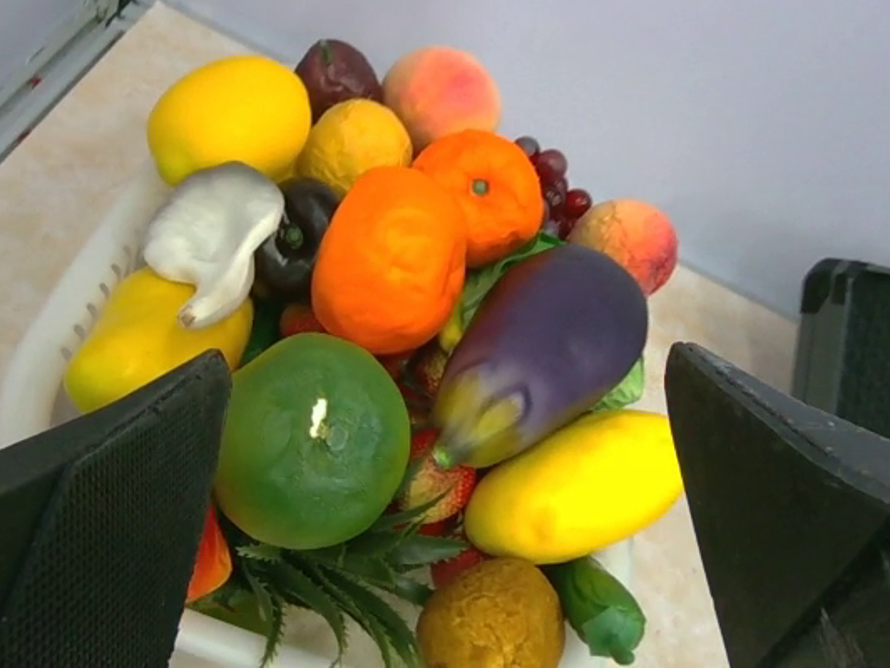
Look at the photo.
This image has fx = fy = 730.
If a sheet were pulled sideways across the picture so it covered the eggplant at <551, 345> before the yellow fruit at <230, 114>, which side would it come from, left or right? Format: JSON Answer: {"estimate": "right"}
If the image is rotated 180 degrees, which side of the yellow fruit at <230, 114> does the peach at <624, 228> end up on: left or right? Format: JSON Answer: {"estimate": "left"}
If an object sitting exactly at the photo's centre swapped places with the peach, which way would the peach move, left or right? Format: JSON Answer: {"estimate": "left"}
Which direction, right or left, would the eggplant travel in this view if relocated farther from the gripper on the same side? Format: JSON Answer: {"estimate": "right"}
